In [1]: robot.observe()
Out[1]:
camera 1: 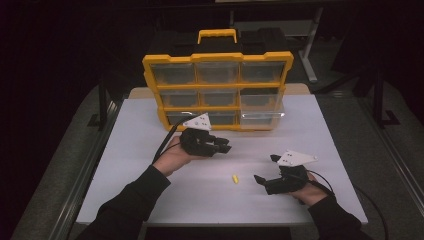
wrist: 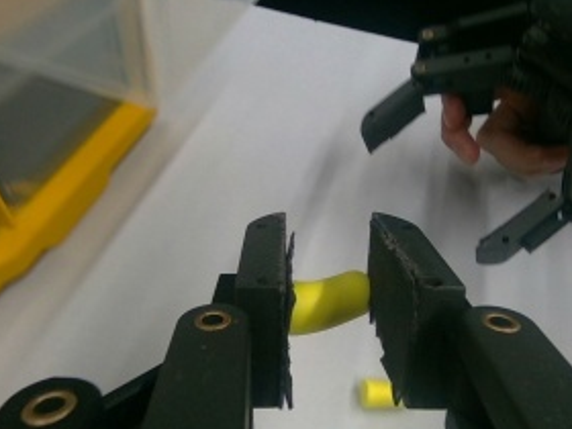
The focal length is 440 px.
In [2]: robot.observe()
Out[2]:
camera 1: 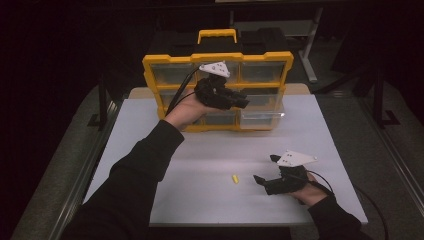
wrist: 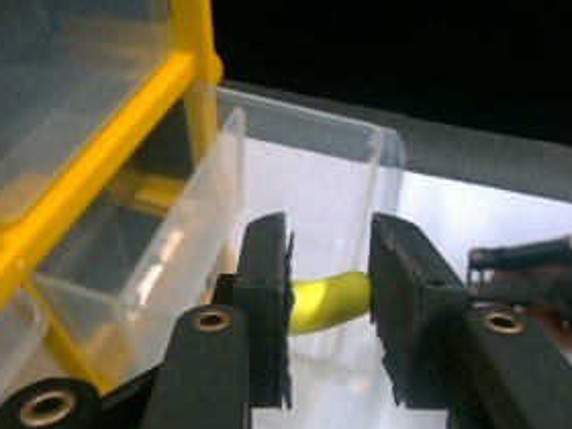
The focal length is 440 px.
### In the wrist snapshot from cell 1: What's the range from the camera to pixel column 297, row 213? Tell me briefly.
It's 27.5 cm away.

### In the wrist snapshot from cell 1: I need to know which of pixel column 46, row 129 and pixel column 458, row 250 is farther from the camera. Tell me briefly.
Pixel column 458, row 250 is more distant.

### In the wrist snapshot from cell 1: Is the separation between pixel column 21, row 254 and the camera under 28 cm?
yes

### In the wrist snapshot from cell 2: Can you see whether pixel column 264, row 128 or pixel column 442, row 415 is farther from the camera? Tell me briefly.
Pixel column 442, row 415, by depth.

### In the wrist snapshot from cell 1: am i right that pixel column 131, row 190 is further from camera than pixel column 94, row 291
yes

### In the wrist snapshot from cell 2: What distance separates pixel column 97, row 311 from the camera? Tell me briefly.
13.6 cm or so.

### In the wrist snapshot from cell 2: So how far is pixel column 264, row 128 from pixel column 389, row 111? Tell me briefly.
The distance is about 137.3 cm.

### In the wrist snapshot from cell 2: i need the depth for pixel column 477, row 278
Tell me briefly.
Estimated at 29.9 cm.

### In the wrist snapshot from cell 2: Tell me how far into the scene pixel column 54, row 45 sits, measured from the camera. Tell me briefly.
Looks like 12.8 cm.

